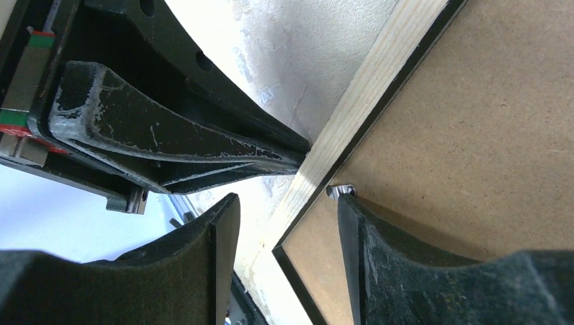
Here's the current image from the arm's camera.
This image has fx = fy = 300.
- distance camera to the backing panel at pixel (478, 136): 0.095m.
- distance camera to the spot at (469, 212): 0.103m.
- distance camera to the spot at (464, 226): 0.106m.
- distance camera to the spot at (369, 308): 0.088m.
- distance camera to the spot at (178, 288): 0.068m.
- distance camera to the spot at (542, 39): 0.076m.
